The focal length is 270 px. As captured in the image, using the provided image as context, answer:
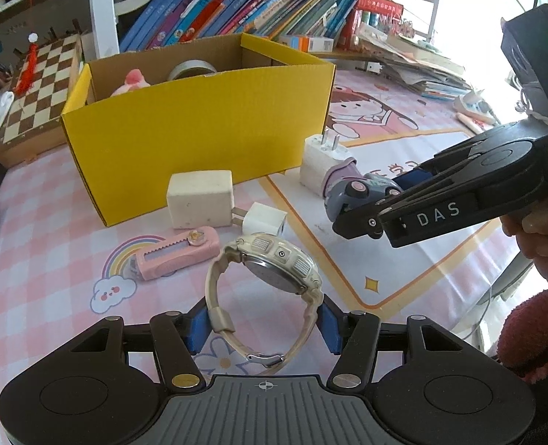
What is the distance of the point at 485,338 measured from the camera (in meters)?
0.795

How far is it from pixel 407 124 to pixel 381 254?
32.8 centimetres

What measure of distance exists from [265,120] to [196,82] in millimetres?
77

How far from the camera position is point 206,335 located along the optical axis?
0.117 meters

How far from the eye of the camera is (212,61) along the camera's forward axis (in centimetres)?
35.1

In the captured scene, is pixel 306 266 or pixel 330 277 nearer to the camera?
pixel 306 266

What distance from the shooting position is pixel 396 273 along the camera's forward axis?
21.6 centimetres

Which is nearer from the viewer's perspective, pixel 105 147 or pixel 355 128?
pixel 105 147

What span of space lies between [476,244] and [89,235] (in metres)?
0.404

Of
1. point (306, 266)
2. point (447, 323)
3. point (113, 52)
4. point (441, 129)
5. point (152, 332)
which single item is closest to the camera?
point (152, 332)

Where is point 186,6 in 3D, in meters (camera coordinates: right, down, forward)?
(-0.187, -0.480, 0.444)

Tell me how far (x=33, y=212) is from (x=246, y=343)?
28.4cm

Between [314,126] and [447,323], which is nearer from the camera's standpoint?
[447,323]

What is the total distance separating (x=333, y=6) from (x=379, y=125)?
1.536 feet

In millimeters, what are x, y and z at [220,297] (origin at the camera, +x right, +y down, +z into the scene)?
(-38, 54, 190)

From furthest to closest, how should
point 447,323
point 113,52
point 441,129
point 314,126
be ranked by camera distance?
1. point 441,129
2. point 113,52
3. point 314,126
4. point 447,323

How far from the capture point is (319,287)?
0.430ft

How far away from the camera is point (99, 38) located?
34.6 cm

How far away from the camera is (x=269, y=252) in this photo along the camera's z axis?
0.421 feet

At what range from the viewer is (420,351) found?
67 millimetres

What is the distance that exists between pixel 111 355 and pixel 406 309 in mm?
203

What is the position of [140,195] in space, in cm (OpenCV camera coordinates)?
(-11.7, -2.5, 22.1)

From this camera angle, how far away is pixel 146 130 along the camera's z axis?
0.183 meters
